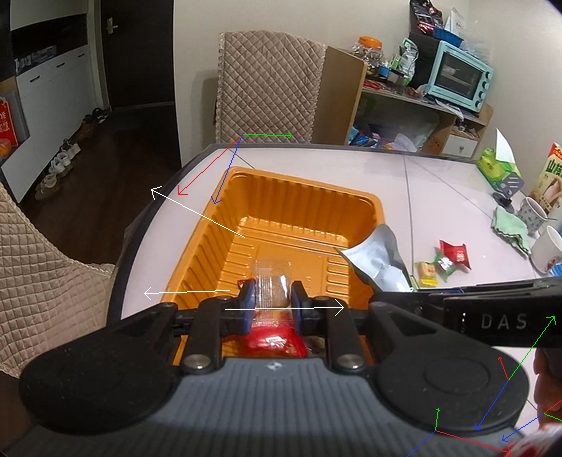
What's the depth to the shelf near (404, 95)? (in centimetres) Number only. 94.2
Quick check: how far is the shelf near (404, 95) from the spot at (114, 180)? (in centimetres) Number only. 178.8
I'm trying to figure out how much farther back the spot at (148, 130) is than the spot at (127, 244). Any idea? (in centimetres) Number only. 173.4
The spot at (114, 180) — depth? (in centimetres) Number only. 154.9
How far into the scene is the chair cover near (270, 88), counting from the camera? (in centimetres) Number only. 99.6
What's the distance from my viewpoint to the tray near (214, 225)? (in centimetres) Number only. 29.4
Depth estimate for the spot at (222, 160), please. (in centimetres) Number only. 48.9
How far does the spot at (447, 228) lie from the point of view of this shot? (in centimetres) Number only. 42.2
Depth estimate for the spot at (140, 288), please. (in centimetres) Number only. 28.4
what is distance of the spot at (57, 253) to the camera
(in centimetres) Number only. 57.9
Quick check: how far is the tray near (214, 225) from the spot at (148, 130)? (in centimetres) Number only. 221.8
